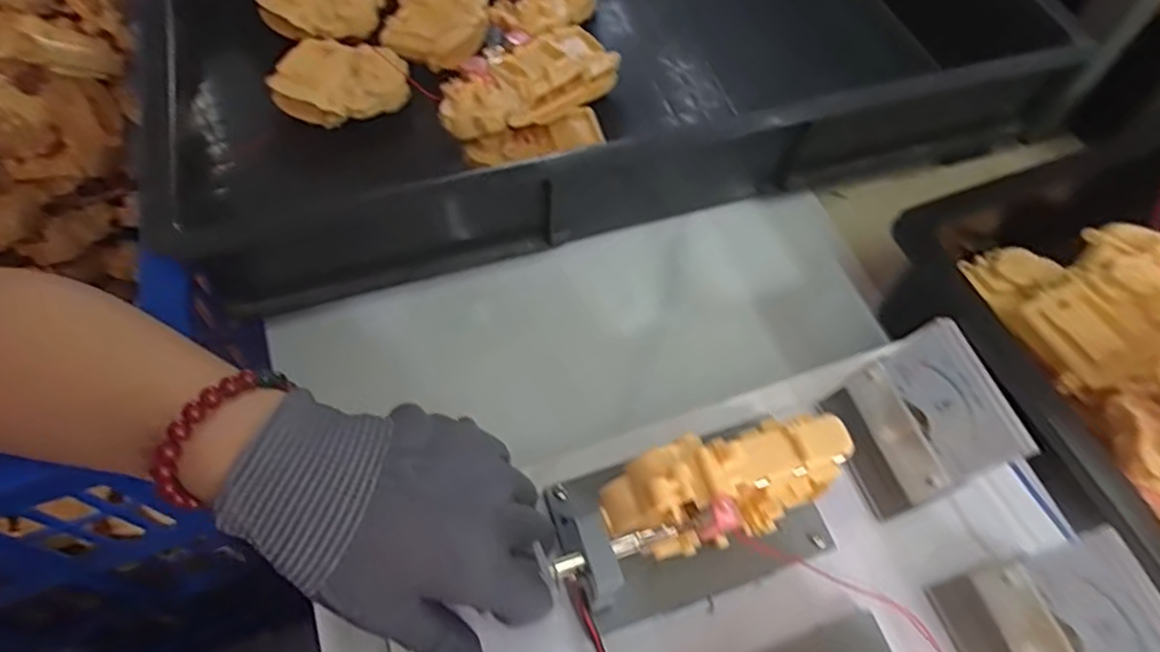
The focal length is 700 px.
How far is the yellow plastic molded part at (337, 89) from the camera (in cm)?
52.5
